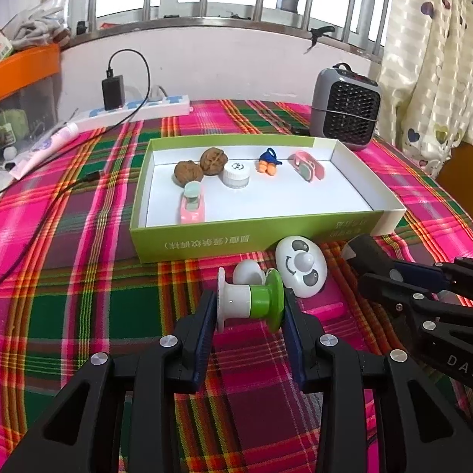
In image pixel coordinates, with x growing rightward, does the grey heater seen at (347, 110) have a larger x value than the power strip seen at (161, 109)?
Yes

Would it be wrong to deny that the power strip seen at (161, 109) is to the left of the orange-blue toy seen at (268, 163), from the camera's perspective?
Yes

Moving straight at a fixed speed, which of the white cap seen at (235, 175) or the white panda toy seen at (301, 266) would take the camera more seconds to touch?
The white cap

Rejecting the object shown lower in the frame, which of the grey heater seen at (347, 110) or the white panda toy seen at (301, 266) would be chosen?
The grey heater

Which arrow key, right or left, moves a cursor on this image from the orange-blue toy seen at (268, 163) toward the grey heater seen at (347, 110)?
Right

